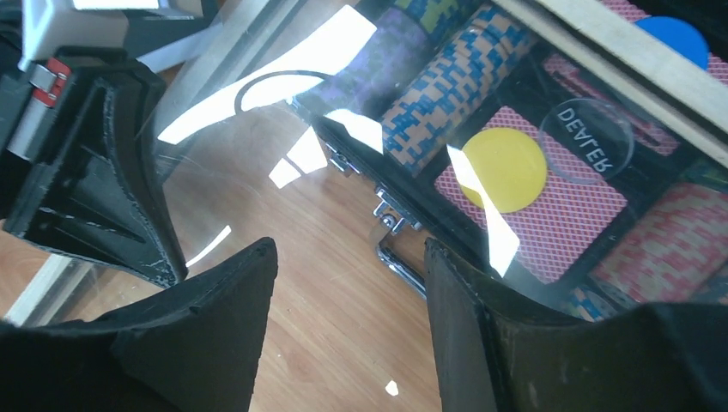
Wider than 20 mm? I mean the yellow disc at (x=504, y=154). Yes.
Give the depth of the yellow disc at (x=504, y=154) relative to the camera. Roughly 210 mm.
